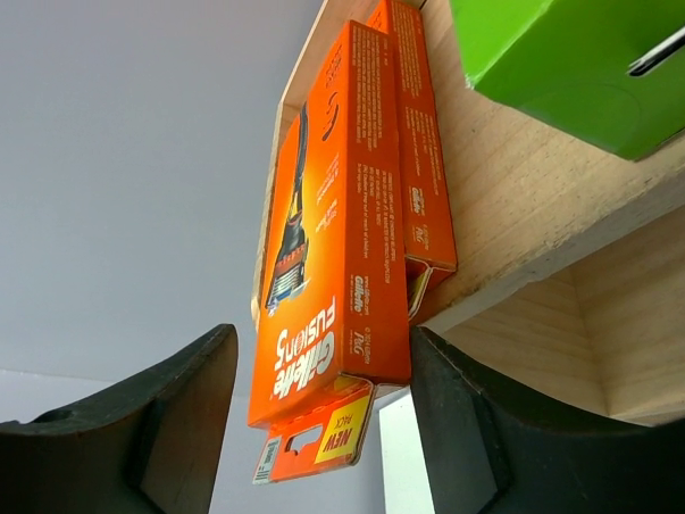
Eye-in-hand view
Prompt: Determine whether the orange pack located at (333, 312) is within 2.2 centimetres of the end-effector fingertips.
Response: Yes

